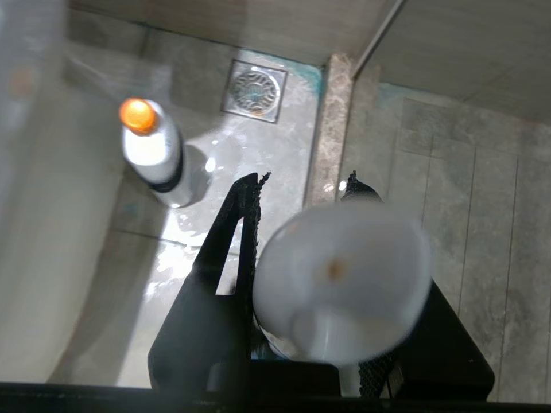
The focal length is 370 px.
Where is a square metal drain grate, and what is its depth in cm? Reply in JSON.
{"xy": [256, 84], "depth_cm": 67.6}
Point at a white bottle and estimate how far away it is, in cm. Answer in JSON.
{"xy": [151, 138], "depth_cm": 38.6}
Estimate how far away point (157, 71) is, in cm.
67.2
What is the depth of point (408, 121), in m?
0.69
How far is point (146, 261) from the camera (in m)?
0.60
